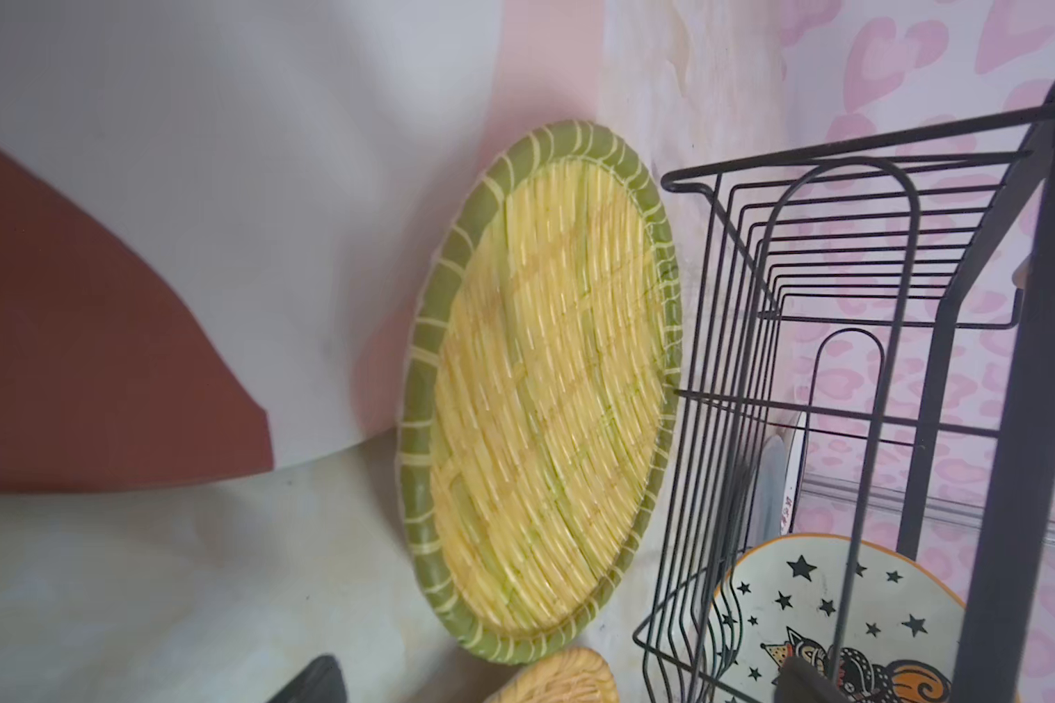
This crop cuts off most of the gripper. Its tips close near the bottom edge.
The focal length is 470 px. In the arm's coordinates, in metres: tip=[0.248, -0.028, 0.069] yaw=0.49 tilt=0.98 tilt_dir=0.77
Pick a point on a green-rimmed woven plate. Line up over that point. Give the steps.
Green-rimmed woven plate: pixel (542, 372)
Where the gripper would land: (353, 579)
Offset right in the image ≈ 0.077 m
Offset up in the image ≈ 0.046 m
Image right, in the arm's axes = (cos(yaw), sin(yaw)) = (cos(0.49), sin(0.49)) = (0.882, 0.471)
Image up, in the arm's axes = (-sin(yaw), cos(yaw)) = (-0.471, 0.882)
Move = offset right · image right + offset up · image up = 0.077 · (0.882, 0.471) + 0.046 · (-0.471, 0.882) = (0.046, 0.077) m
New position = tip + move = (0.248, -0.028) + (0.046, 0.077) = (0.294, 0.049) m
Length of the move = √(0.046² + 0.077²) = 0.090 m
Lined up already (within 0.02 m)? 0.090 ≥ 0.02, so no
